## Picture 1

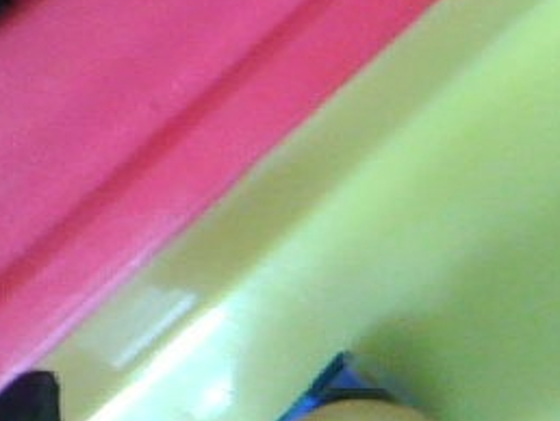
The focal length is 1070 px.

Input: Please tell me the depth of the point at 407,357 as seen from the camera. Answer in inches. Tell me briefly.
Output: About 9.0 inches from the camera.
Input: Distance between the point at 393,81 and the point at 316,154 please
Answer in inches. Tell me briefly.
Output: Somewhere around 0.9 inches.
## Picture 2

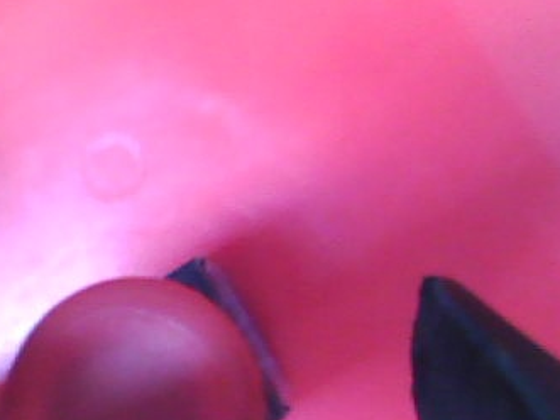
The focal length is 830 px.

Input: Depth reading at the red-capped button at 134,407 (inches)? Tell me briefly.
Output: Depth: 4.7 inches.
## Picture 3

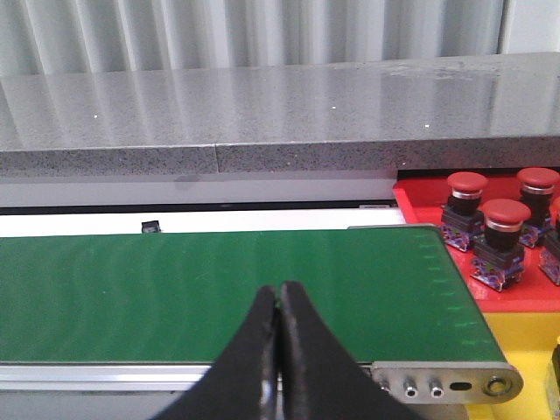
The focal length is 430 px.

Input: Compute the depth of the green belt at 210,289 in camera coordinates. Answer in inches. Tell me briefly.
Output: 12.4 inches.
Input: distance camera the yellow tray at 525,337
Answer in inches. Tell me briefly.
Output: Depth: 12.9 inches.
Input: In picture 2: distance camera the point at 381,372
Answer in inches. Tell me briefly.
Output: Close to 7.6 inches.
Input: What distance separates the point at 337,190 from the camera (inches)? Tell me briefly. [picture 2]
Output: 7.7 inches, roughly.
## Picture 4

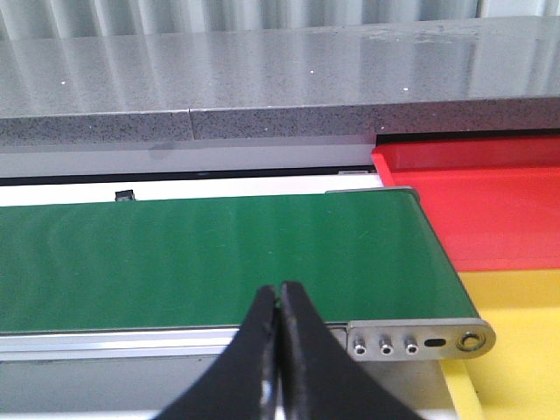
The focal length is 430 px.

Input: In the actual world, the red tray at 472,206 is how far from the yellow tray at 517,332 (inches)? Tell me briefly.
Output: It's about 7.1 inches.
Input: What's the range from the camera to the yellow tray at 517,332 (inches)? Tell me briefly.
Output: About 12.2 inches.
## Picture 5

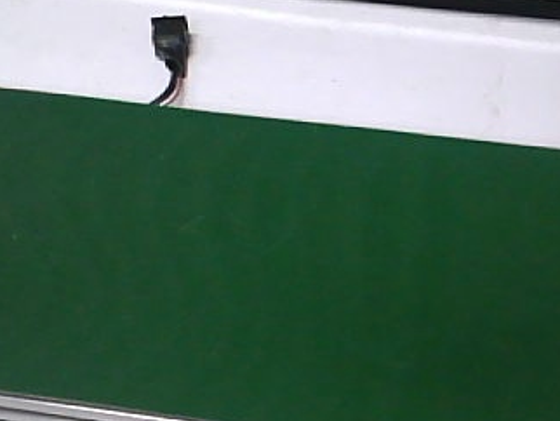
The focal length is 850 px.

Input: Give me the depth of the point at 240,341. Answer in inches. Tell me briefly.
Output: I'd estimate 12.4 inches.
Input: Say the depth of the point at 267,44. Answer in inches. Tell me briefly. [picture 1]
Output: Close to 8.8 inches.
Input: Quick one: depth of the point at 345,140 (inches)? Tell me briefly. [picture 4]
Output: Close to 20.8 inches.
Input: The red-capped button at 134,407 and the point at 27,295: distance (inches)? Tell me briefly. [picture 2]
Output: I'd say 3.4 inches.
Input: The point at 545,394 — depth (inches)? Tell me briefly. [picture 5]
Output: Maybe 11.4 inches.
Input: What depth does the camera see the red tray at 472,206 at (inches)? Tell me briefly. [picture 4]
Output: About 18.2 inches from the camera.
